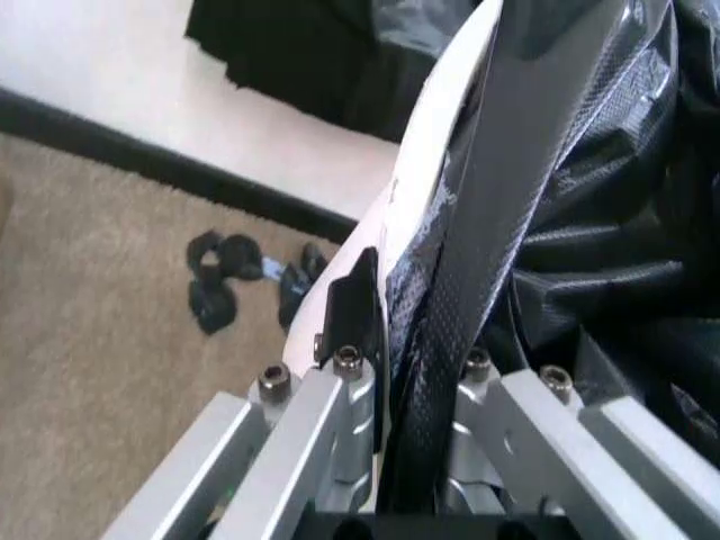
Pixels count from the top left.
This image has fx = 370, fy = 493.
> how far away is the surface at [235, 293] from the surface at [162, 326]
About 10.3 cm
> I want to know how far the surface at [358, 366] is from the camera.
About 8.8 cm
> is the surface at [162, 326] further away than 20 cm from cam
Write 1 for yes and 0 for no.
1
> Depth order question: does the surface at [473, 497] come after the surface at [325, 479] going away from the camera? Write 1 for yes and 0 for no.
1
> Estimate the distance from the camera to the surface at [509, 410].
About 7.5 cm
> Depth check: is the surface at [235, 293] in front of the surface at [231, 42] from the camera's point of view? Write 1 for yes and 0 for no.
0
